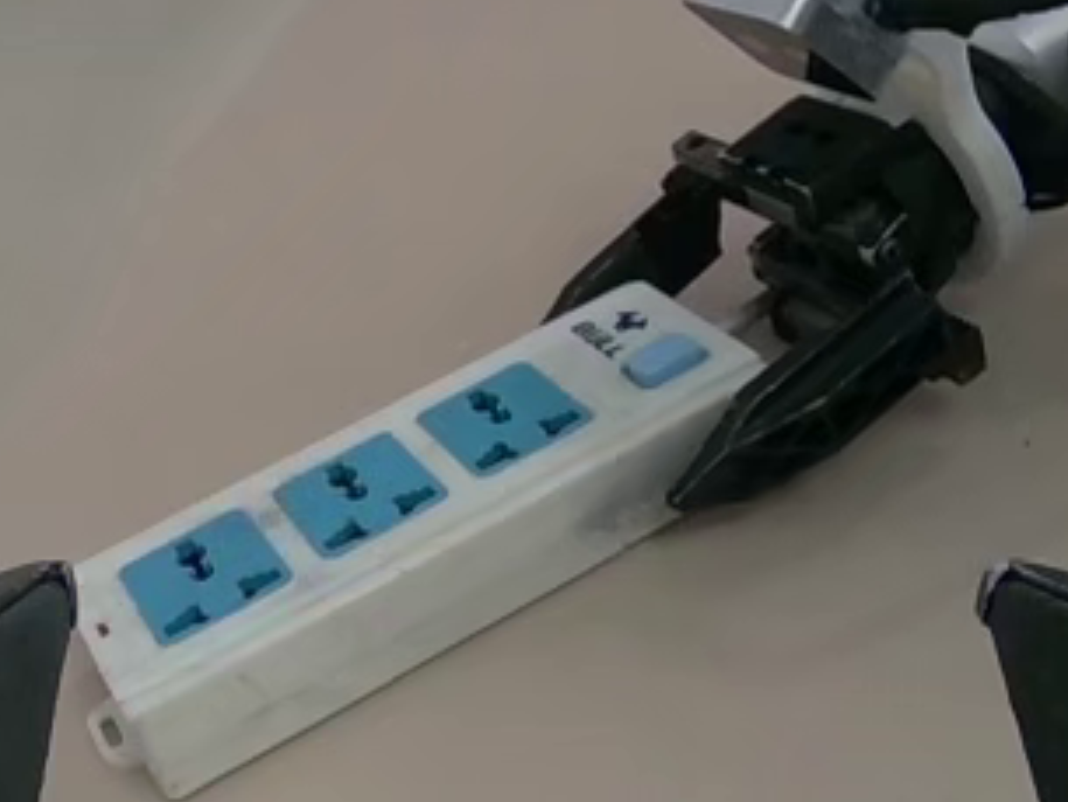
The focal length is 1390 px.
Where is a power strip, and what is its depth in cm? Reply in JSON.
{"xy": [278, 600], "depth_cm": 30.8}
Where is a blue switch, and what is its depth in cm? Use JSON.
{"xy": [667, 355], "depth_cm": 33.7}
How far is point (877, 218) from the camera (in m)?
0.33
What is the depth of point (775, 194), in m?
0.34
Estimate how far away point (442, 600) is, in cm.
31.9
